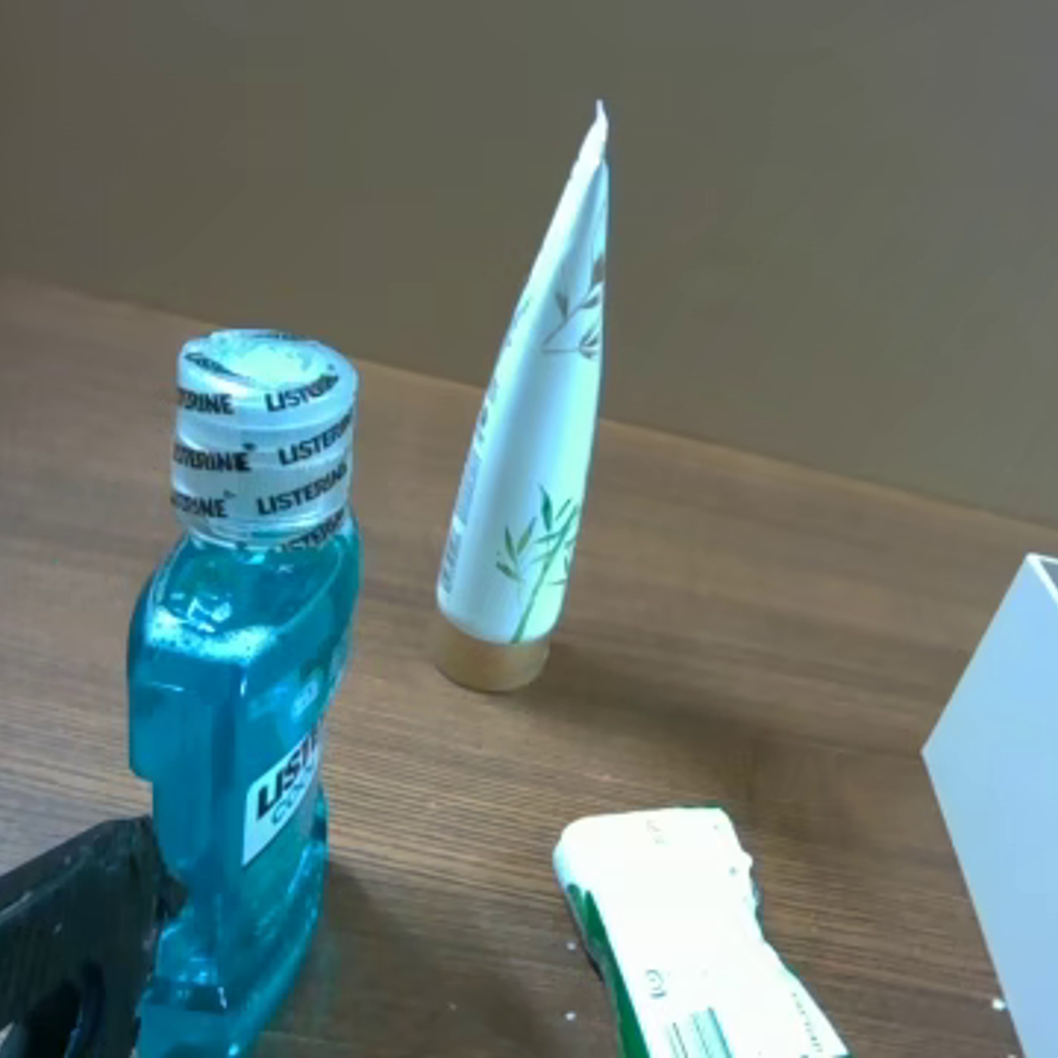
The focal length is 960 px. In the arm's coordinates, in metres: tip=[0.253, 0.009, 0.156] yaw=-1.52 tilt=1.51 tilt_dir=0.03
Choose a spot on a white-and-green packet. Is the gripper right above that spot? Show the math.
White-and-green packet: pixel (683, 938)
Going straight down, the gripper lands: below the picture
Gap right in the picture ~ 0.051 m
Gap up in the picture ~ 0.102 m
Picture right, in the arm's axes = (cos(yaw), sin(yaw)) = (cos(-1.52), sin(-1.52)) = (0.051, -0.999)
Picture up, in the arm's axes = (-sin(yaw), cos(yaw)) = (0.999, 0.051)
Move = gap right * picture right + gap up * picture up = 0.051 * (0.051, -0.999) + 0.102 * (0.999, 0.051) = (0.104, -0.046) m
New position = tip + move = (0.253, 0.009) + (0.104, -0.046) = (0.357, -0.037) m
Length of the move = sqrt(0.104**2 + (-0.046)**2) = 0.114 m
Lined up (within 0.02 m)? 0.114 >= 0.02, so no
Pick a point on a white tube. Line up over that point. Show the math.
White tube: pixel (536, 412)
Going straight down, the gripper lands: below the picture
Gap right in the picture ~ -0.017 m
Gap up in the picture ~ 0.226 m
Picture right, in the arm's axes = (cos(yaw), sin(yaw)) = (cos(-1.52), sin(-1.52)) = (0.051, -0.999)
Picture up, in the arm's axes = (-sin(yaw), cos(yaw)) = (0.999, 0.051)
Move = gap right * picture right + gap up * picture up = -0.017 * (0.051, -0.999) + 0.226 * (0.999, 0.051) = (0.225, 0.029) m
New position = tip + move = (0.253, 0.009) + (0.225, 0.029) = (0.478, 0.038) m
Length of the move = sqrt(0.225**2 + 0.029**2) = 0.227 m
Already lined up (within 0.02 m)? 0.227 >= 0.02, so no
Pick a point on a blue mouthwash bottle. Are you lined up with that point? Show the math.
Blue mouthwash bottle: pixel (248, 706)
Going straight down, the gripper lands: below the picture
Gap right in the picture ~ -0.056 m
Gap up in the picture ~ 0.067 m
Picture right, in the arm's axes = (cos(yaw), sin(yaw)) = (cos(-1.52), sin(-1.52)) = (0.051, -0.999)
Picture up, in the arm's axes = (-sin(yaw), cos(yaw)) = (0.999, 0.051)
Move = gap right * picture right + gap up * picture up = -0.056 * (0.051, -0.999) + 0.067 * (0.999, 0.051) = (0.064, 0.059) m
New position = tip + move = (0.253, 0.009) + (0.064, 0.059) = (0.317, 0.068) m
Length of the move = sqrt(0.064**2 + 0.059**2) = 0.087 m
Lined up (within 0.02 m)? 0.087 >= 0.02, so no
